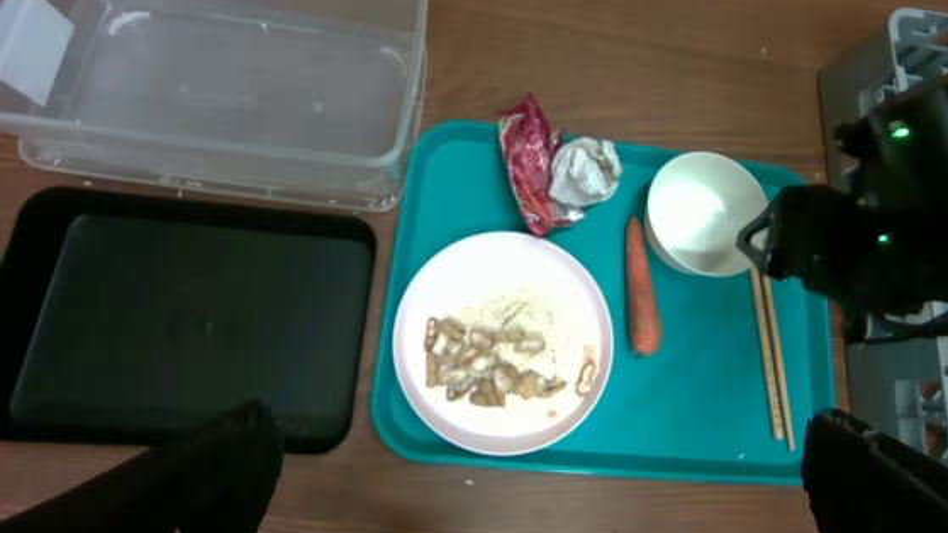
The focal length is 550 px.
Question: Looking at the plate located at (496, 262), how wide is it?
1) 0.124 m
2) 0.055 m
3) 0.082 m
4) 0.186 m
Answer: 4) 0.186 m

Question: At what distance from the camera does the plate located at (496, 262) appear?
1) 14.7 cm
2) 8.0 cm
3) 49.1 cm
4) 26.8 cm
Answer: 3) 49.1 cm

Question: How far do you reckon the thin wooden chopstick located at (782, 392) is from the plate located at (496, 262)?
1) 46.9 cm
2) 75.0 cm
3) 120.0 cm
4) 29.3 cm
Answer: 4) 29.3 cm

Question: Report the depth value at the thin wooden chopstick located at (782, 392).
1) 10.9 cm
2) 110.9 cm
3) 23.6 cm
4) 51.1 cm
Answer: 4) 51.1 cm

